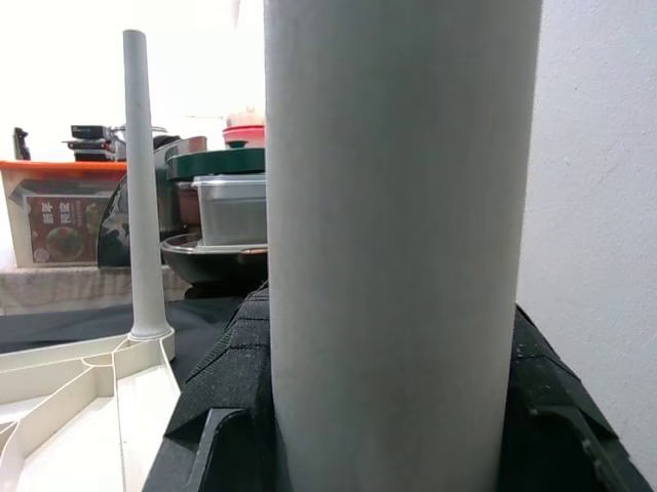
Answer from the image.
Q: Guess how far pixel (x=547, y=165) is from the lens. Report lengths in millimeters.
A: Somewhere near 385 millimeters.
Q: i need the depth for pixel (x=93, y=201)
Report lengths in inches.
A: Somewhere near 40 inches.
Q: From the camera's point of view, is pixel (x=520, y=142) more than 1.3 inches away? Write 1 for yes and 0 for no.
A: 1
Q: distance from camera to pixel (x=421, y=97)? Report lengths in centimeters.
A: The depth is 6 centimeters.
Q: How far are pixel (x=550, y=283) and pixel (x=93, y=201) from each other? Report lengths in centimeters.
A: Approximately 104 centimeters.
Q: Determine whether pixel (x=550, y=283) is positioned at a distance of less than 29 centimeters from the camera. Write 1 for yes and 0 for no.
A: 0
